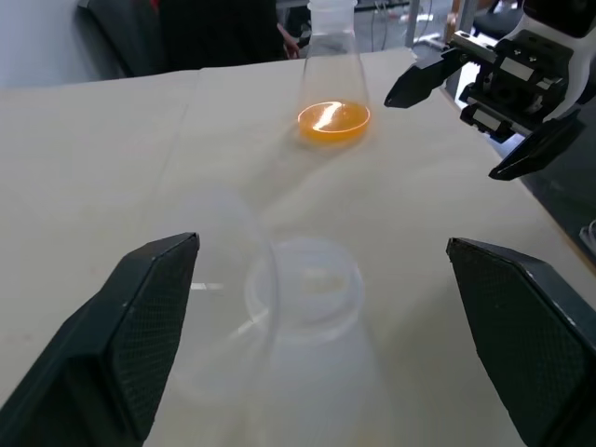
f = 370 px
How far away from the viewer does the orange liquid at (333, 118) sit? It's about 44.1 cm away.
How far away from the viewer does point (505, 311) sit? I'd say 7.5 cm.
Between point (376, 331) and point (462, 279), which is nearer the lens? Closer: point (462, 279)
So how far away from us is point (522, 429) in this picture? Its depth is about 6.9 cm.
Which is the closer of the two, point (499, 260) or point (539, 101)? Point (499, 260) sits closer.
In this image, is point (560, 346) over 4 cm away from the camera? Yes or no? yes
